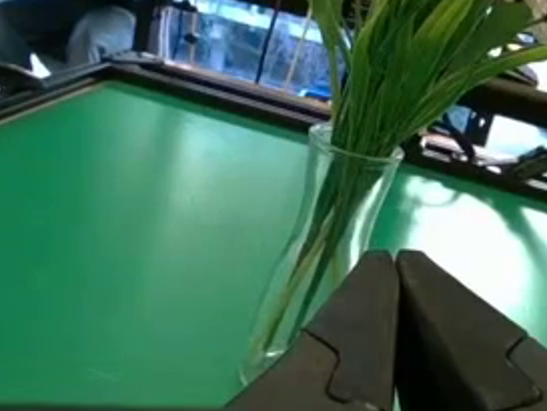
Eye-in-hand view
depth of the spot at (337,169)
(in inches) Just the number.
11.6
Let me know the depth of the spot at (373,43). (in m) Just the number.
0.253
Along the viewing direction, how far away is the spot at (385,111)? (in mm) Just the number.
269
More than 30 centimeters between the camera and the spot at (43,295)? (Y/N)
Y.
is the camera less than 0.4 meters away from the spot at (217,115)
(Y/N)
N.
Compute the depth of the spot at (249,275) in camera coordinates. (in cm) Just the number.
48.1
